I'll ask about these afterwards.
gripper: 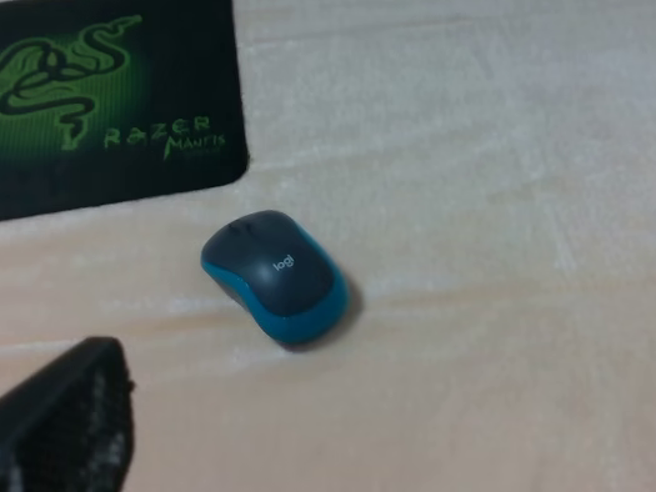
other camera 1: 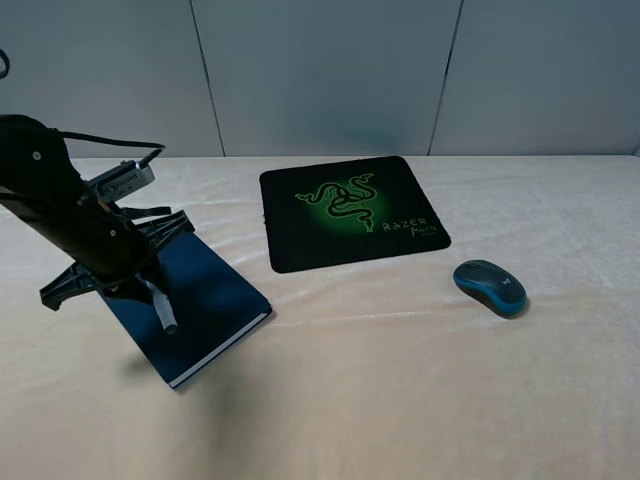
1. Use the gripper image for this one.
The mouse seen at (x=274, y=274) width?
0.051 m
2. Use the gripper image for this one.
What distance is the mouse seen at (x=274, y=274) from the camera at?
0.395 m
